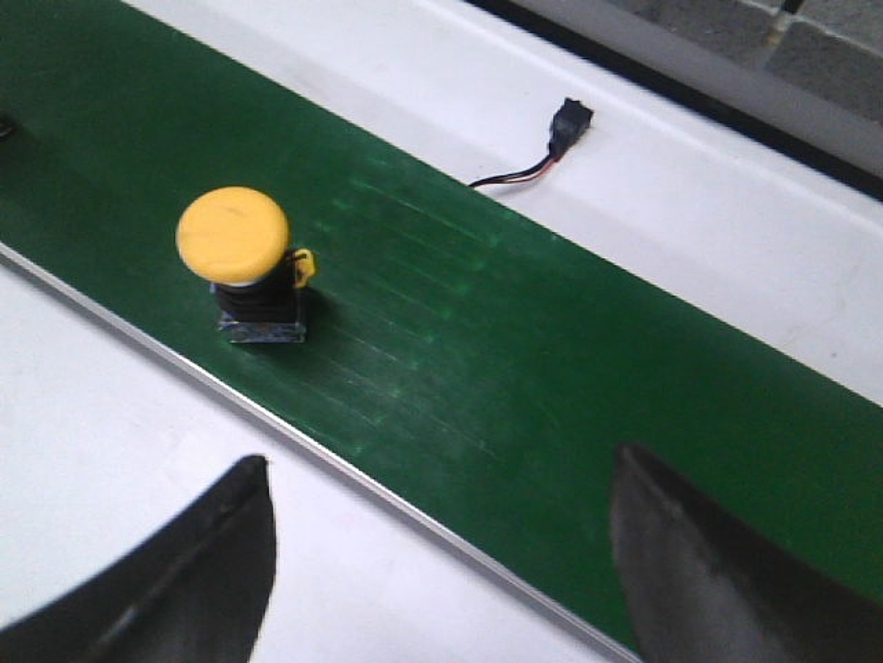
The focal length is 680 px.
### Considering the gripper fingers open to 7 cm, is the yellow button at (235,227) too wide to fit between them?
no

### Which way must the green conveyor belt at (479,362) move to reach the yellow button at (235,227), left or right?
left

### In the photo, compared with the yellow button at (235,227), is the green conveyor belt at (479,362) down or up?
down

